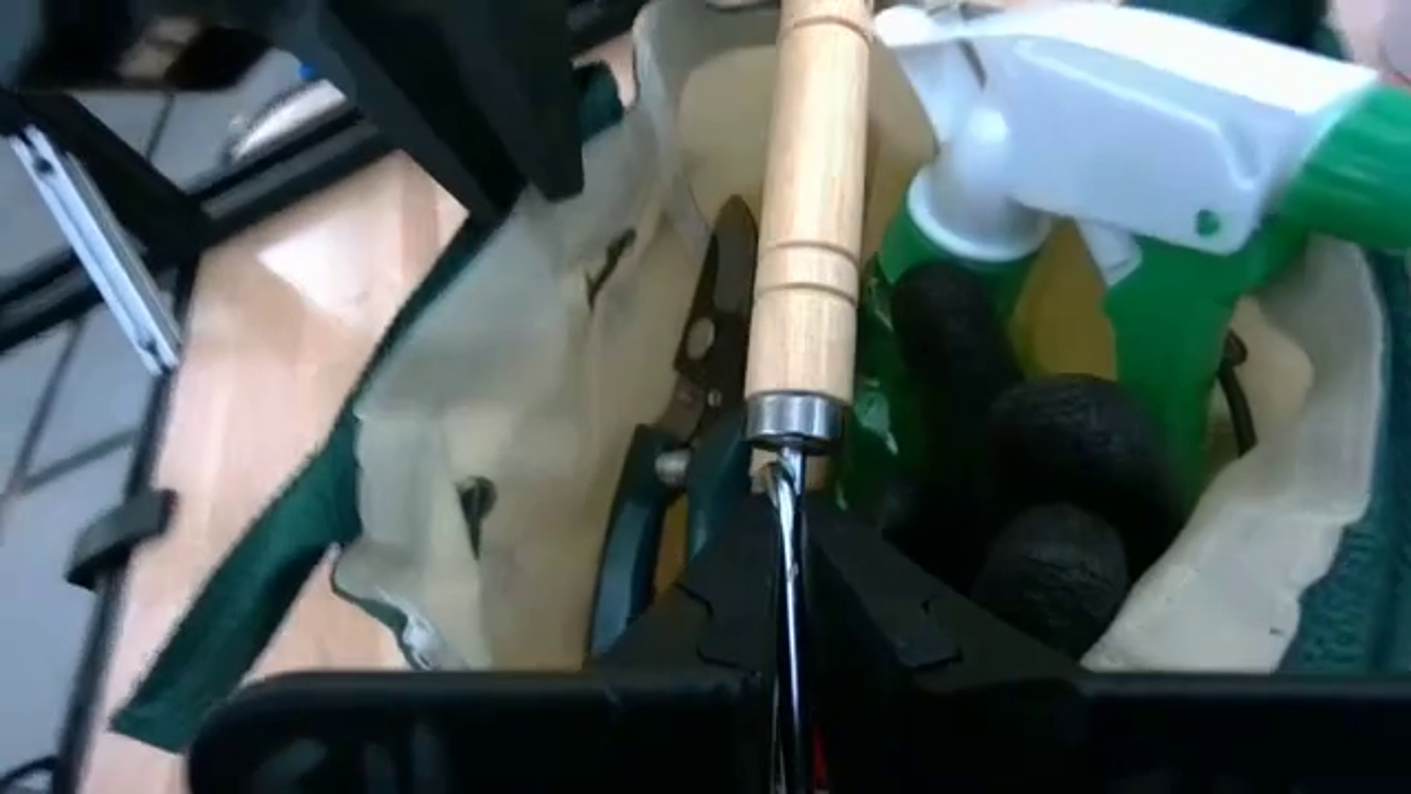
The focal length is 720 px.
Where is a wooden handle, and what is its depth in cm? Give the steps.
Pixel: (810, 228)
Endpoints: (763, 196), (862, 202)
Span in the image = √((862 - 763)² + (202 - 196)²) = 99 px
Real span ≈ 1.6 cm
Depth = focal length · real span / span in the image = 720 · 1.6 / 99 = 11.6 cm
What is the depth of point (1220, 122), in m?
0.092
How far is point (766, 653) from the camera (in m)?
0.063
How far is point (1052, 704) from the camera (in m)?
0.038
